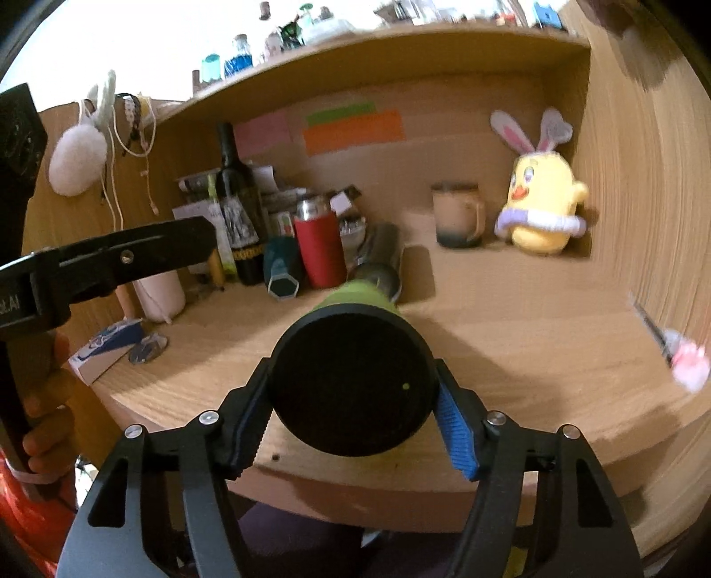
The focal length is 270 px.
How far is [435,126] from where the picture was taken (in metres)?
0.440

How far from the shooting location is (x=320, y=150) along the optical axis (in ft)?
1.698

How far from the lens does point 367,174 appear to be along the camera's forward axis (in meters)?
0.519

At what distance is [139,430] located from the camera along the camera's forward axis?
0.196ft

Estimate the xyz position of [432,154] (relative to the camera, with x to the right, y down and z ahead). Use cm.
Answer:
(16.2, -27.4, 47.0)

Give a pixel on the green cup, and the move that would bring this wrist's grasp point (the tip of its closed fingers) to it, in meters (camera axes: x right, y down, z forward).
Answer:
[350, 387], offset (-0.001, -0.002, -0.031)

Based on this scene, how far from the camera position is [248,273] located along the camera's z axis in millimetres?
457

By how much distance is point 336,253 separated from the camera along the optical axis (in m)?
0.385

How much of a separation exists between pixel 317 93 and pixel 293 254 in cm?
35.0

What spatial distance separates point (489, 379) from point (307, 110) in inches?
22.68

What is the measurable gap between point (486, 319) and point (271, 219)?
40.1 centimetres

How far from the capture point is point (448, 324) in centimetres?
26.6

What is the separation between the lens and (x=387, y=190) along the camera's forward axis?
1.720ft

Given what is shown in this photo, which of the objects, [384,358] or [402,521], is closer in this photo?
[384,358]

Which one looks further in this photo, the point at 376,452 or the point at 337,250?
the point at 337,250

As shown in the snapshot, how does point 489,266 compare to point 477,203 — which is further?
point 477,203

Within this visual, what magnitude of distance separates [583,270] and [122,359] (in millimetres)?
706

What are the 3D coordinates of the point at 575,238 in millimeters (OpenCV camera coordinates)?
(422, -106, 375)

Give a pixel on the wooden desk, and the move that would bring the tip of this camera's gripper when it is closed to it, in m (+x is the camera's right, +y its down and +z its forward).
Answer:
(533, 378), offset (0.142, 0.029, 0.043)
